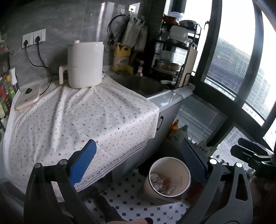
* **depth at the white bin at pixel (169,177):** 61 centimetres
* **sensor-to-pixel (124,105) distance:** 47 centimetres
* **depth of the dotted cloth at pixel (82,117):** 36 centimetres
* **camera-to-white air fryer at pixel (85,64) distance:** 45 centimetres
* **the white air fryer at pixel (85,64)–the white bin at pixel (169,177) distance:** 86 centimetres
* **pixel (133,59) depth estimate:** 88 centimetres
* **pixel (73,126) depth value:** 32 centimetres
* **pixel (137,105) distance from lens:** 47 centimetres
